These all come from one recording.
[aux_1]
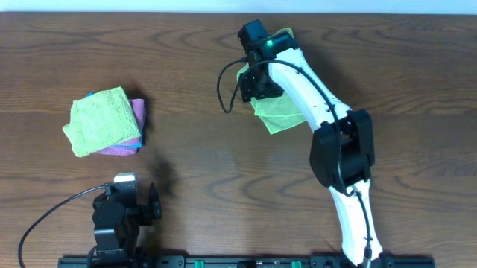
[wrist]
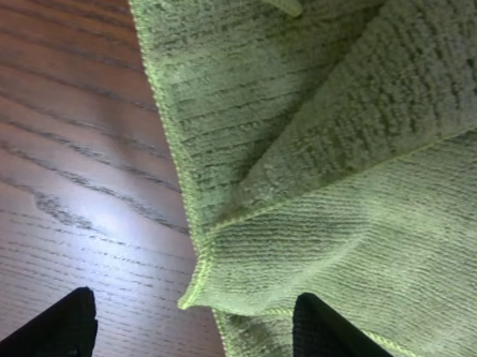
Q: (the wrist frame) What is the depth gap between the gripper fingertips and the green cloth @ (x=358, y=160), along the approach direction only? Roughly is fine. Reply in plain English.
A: Depth-wise, along the approach, the green cloth @ (x=358, y=160) lies in front of the fingers by 0.03 m.
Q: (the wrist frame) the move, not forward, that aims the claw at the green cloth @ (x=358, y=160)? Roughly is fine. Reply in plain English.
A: For the TCP to aim directly at the green cloth @ (x=358, y=160), the required in-plane correction is 0.05 m to the right and 0.04 m up.
